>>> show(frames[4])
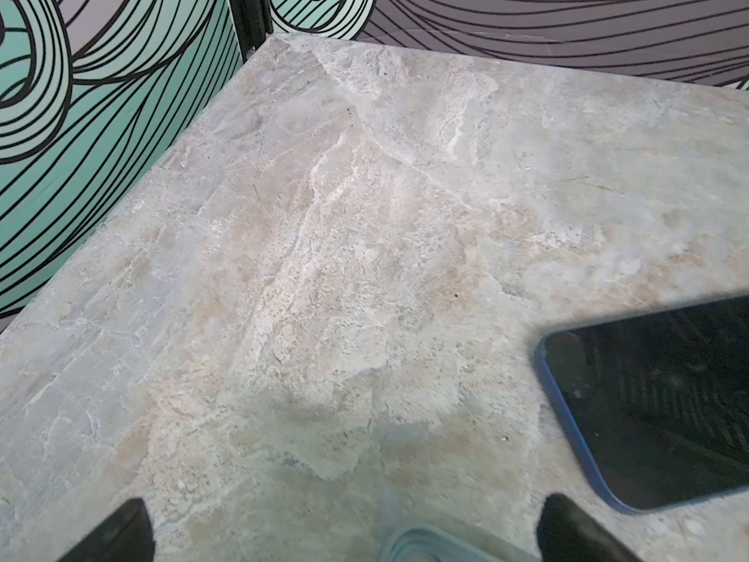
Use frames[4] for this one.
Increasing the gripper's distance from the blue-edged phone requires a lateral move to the left.
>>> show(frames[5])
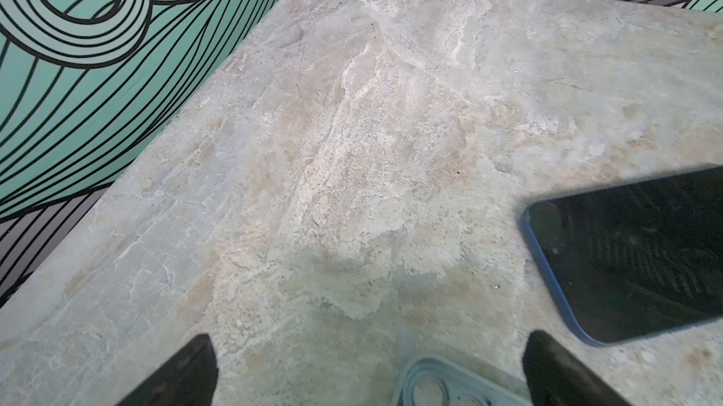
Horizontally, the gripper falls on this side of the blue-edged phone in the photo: left
